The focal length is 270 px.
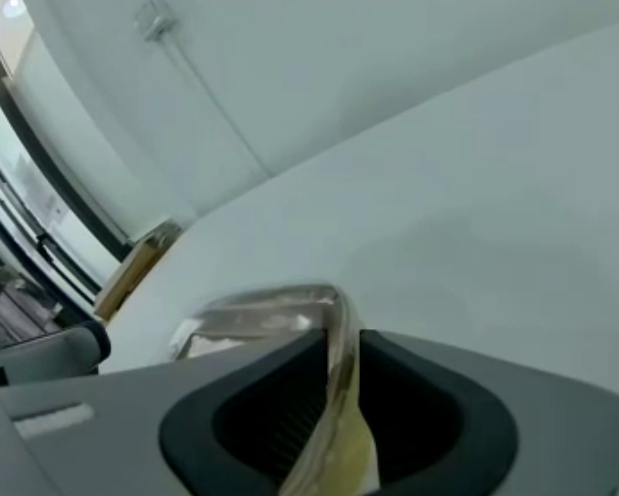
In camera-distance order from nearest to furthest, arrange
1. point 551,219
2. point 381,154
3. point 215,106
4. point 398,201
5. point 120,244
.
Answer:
point 551,219
point 398,201
point 381,154
point 215,106
point 120,244

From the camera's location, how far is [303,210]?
0.413m

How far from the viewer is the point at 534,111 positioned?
0.218m

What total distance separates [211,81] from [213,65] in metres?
0.040

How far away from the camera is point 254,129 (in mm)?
631

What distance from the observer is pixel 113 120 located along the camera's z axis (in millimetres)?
661

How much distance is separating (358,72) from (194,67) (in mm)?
404

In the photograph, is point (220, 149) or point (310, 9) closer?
point (310, 9)

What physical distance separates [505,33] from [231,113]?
67.7cm

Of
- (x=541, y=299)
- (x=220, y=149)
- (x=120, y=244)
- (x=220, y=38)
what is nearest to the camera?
(x=541, y=299)

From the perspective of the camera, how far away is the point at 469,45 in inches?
16.01

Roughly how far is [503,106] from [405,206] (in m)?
0.204

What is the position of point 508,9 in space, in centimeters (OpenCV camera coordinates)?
(41.5, -48.8, 33.2)

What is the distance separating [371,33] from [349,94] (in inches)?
5.59

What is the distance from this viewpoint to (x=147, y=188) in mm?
797

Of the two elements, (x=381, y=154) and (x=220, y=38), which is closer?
(x=381, y=154)

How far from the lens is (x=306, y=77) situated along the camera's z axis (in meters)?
0.524

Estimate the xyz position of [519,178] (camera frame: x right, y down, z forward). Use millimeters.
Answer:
(181, -54, 185)

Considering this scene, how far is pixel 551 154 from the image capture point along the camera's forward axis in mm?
172

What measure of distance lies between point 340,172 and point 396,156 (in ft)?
0.348

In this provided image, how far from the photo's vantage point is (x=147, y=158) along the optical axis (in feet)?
2.392

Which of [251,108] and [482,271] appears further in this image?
[251,108]

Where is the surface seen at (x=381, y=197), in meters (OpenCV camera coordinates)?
(0.085, -0.058, 0.303)
